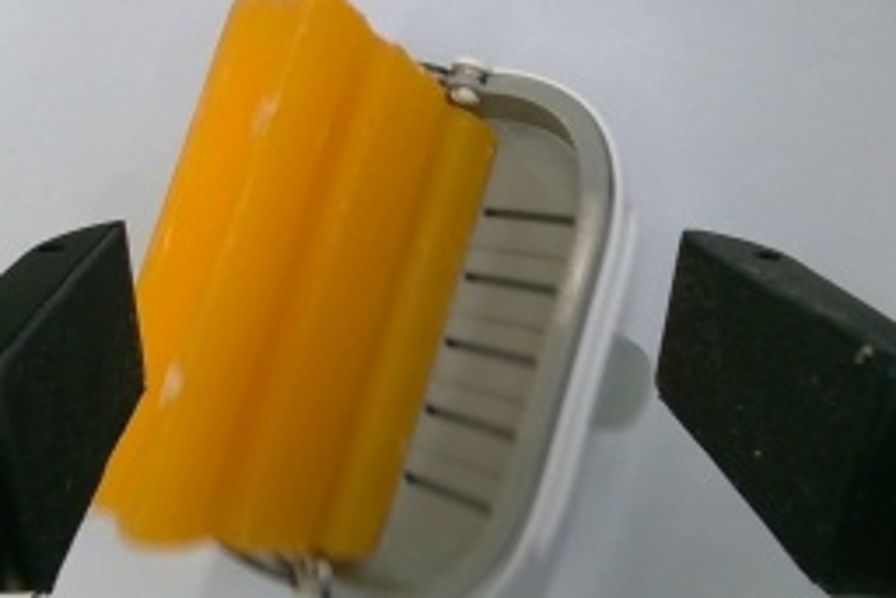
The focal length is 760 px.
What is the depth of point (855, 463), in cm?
7.5
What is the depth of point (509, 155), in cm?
21.0
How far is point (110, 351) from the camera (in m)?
0.096
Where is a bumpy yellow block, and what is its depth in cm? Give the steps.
Pixel: (330, 173)
Edges: (223, 539), (370, 32)
Span in pixels = √((370 − 223)² + (539 − 32)²) = 528 px
True span ≈ 12.3 cm
Distance = focal length × true span ÷ span in pixels = 760 × 12.3 ÷ 528 = 17.7 cm
